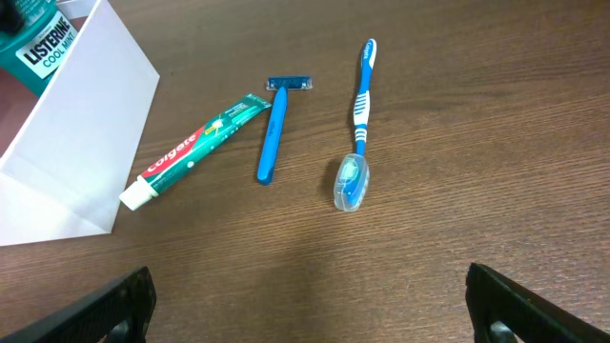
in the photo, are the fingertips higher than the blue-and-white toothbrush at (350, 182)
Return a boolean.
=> false
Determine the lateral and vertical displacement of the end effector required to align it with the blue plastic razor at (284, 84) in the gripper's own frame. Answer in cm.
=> left: 1.8 cm, up: 2.4 cm
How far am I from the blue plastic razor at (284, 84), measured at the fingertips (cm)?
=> approx. 23.1 cm
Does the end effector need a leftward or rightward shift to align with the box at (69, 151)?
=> left
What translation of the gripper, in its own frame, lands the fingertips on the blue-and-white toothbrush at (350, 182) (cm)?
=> right: 3.1 cm, down: 2.2 cm, forward: 11.3 cm
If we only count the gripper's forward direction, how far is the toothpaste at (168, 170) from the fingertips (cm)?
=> approx. 15.0 cm
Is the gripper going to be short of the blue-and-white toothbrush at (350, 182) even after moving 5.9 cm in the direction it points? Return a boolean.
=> true
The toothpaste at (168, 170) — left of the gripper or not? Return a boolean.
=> true
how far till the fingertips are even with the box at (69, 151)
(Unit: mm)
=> approx. 127 mm
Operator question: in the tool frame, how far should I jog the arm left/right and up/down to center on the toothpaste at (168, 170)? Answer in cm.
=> left: 10.7 cm, down: 3.0 cm
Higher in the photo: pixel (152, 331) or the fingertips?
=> the fingertips
